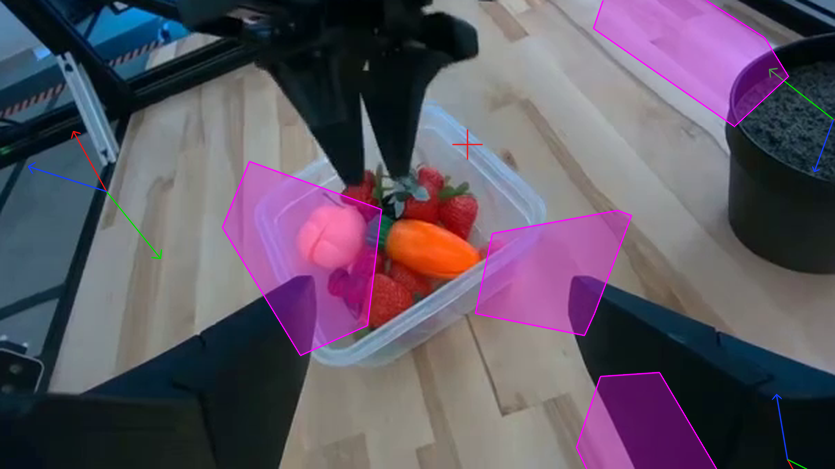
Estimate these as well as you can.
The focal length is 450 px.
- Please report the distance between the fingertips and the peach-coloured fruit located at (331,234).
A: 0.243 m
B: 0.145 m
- A
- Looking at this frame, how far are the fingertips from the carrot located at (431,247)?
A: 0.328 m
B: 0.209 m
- B
